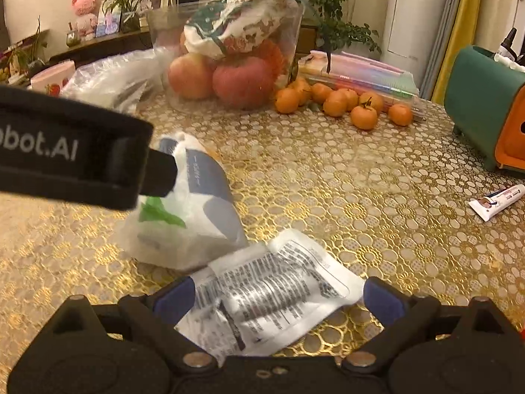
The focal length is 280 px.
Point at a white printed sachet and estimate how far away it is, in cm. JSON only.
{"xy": [272, 296], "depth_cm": 14.6}
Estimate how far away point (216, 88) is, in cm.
32.2
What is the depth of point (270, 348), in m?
0.14
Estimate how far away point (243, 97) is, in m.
0.33
